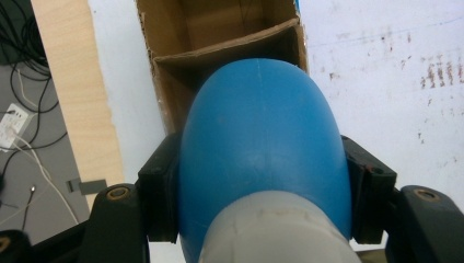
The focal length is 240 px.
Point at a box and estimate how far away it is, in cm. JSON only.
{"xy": [204, 34], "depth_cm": 30.7}
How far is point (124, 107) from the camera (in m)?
0.336
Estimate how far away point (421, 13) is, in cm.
29.3
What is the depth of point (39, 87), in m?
1.007
